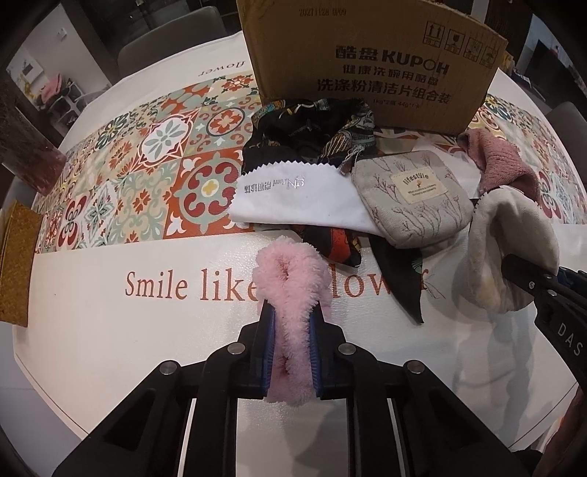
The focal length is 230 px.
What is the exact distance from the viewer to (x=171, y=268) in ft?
0.598

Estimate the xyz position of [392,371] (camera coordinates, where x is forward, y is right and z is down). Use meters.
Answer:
(0.066, 0.036, 0.043)

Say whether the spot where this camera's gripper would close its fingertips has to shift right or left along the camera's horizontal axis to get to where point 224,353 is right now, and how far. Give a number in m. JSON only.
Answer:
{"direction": "left", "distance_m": 0.023}

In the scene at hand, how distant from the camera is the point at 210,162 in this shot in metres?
0.214

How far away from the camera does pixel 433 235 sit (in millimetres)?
132

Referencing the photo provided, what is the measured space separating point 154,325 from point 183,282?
5.1 centimetres

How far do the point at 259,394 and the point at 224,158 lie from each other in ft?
0.706

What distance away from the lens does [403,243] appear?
13.9cm

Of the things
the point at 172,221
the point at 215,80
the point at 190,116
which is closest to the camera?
the point at 172,221

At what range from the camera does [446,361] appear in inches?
5.20

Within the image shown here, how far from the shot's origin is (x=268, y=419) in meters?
0.136

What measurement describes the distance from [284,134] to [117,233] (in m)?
0.212

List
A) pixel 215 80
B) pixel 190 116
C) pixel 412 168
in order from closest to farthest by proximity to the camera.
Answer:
1. pixel 412 168
2. pixel 190 116
3. pixel 215 80

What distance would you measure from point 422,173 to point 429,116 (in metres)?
0.086

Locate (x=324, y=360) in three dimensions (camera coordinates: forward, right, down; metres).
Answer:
(0.070, 0.011, 0.038)

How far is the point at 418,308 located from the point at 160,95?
1.646ft

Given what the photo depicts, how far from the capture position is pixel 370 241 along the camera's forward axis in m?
0.166

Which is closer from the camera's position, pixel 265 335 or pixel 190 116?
pixel 265 335

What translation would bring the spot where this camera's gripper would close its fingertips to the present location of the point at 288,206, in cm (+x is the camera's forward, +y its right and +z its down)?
(2.4, -0.2, -6.5)

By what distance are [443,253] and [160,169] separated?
0.305 meters

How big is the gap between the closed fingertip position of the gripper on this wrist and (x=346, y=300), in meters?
0.049

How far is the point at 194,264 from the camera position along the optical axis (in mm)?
181

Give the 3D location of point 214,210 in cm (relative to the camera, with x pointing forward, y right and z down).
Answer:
(19.5, -6.9, -3.6)

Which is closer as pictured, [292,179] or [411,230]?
[411,230]

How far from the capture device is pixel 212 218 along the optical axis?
0.192 m

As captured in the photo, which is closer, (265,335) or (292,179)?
(265,335)

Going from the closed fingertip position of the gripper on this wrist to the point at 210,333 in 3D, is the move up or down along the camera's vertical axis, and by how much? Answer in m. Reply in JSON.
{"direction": "down", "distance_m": 0.031}
